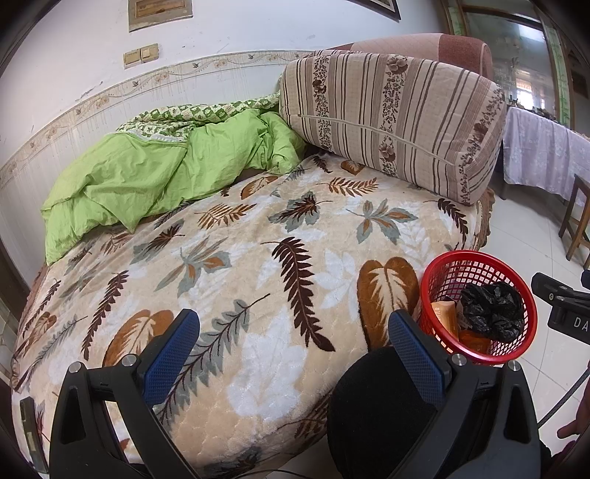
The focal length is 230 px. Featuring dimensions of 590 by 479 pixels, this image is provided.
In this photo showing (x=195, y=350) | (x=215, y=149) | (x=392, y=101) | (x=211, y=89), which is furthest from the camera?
(x=211, y=89)

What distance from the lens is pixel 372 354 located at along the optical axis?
0.20 m

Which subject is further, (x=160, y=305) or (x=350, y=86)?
(x=350, y=86)

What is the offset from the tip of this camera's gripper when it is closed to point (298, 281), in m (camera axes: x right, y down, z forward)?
(0.007, 0.016, 0.193)

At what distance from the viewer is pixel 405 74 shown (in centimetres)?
38.6

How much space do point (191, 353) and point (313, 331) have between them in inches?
6.15

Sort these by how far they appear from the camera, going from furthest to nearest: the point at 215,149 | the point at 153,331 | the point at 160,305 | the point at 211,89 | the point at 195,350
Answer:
the point at 211,89 → the point at 215,149 → the point at 160,305 → the point at 153,331 → the point at 195,350

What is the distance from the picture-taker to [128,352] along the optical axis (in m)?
0.23

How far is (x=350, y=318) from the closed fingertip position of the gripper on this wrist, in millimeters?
164

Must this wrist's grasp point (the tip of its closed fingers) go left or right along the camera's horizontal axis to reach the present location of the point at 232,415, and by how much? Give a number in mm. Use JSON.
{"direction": "left", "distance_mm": 66}

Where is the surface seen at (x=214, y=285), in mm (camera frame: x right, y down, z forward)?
(-128, 65, 346)

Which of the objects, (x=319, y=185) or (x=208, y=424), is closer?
(x=208, y=424)

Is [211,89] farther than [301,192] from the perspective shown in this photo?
Yes

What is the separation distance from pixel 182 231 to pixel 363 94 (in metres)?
0.61

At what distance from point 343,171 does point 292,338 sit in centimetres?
57.6

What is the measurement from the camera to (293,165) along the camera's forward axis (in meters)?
0.74

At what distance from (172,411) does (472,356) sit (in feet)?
1.11

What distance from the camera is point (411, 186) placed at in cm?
54.4

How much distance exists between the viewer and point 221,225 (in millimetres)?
503

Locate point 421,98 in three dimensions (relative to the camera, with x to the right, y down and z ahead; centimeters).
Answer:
(29.7, -34.4, 38.5)

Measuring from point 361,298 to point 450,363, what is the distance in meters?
0.23

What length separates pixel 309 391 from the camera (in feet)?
0.70

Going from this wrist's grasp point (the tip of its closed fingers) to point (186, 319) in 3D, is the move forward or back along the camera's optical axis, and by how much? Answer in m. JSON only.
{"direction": "back", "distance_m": 0.034}

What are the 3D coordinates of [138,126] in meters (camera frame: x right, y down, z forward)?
(-0.594, -0.455, 0.623)

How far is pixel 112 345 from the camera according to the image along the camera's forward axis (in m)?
0.24

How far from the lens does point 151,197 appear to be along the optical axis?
0.60 metres

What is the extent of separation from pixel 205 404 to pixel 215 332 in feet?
0.33
